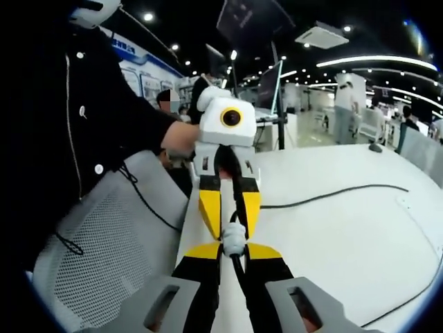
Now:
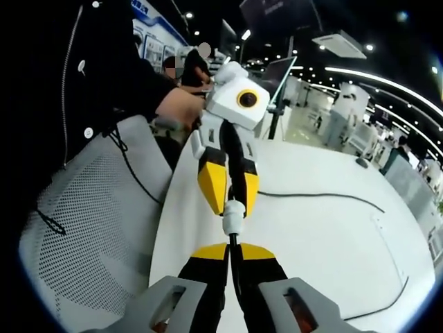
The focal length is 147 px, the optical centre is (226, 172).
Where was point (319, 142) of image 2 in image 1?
[331, 141]
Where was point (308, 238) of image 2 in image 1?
[332, 239]
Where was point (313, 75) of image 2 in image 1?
[308, 76]
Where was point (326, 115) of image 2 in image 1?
[331, 112]
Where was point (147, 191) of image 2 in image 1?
[163, 219]
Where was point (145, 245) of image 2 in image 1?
[165, 269]
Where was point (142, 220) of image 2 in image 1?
[162, 246]
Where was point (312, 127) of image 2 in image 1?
[321, 129]
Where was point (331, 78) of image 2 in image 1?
[325, 74]
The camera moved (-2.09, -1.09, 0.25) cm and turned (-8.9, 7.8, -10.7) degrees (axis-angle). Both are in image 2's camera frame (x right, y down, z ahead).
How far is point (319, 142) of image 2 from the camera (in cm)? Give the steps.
Same point in image 1: (331, 141)
Lens distortion: too large to triangulate
Estimated depth ~ 309.9 cm
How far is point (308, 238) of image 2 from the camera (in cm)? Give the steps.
Same point in image 1: (332, 239)
Lens distortion: too large to triangulate
Estimated depth ~ 23.7 cm
